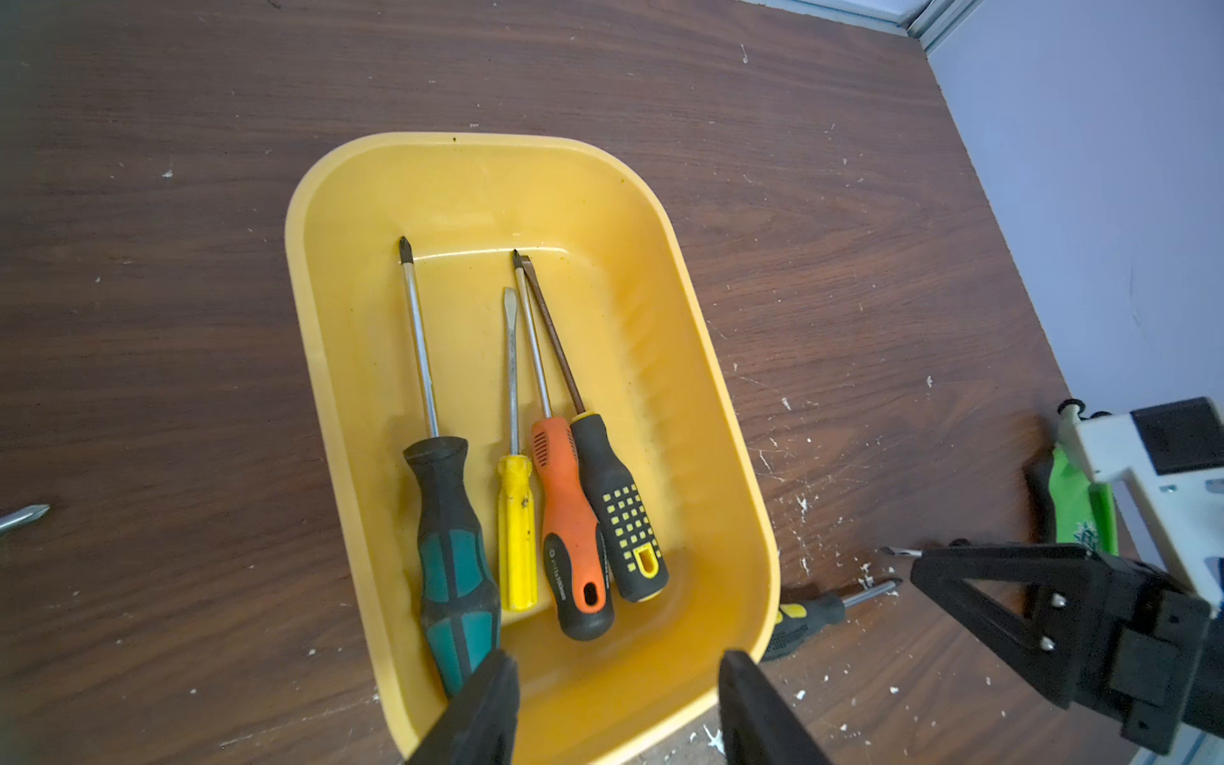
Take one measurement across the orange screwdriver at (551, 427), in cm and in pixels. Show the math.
Physical size ≈ 17.8 cm
Endpoints: (527, 288), (589, 639)
Size in pixels = √((589 − 527)² + (639 − 288)²) = 356 px
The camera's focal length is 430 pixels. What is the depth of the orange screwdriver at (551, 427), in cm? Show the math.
Distance = focal length × physical size / size in pixels = 430 × 17.8 / 356 = 21.5 cm
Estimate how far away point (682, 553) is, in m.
0.246
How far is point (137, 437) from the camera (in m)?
0.179
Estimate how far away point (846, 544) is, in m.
0.303
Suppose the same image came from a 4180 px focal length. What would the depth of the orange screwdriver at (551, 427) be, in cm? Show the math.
Distance = focal length × physical size / size in pixels = 4180 × 17.8 / 356 = 209.0 cm
